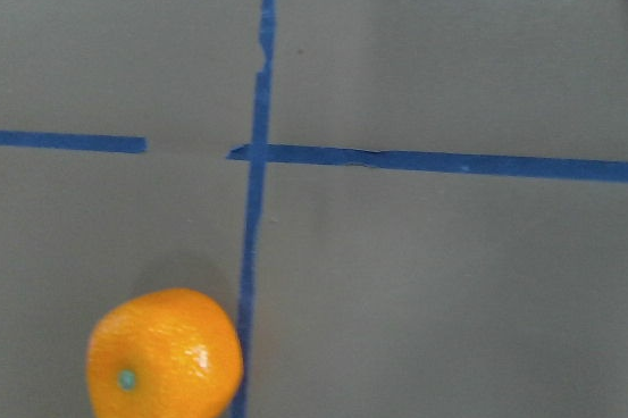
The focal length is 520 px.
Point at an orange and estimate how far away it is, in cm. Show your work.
Location: (165, 353)
Edge pixels: (86, 364), (242, 364)
Span in pixels = 242 - 86 = 156 px
Real span ≈ 7.5 cm
Depth = focal length * real span / span in pixels = 520 * 7.5 / 156 = 25.0 cm
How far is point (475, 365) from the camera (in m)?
0.260
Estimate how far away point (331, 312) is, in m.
0.281
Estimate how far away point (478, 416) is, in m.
0.258
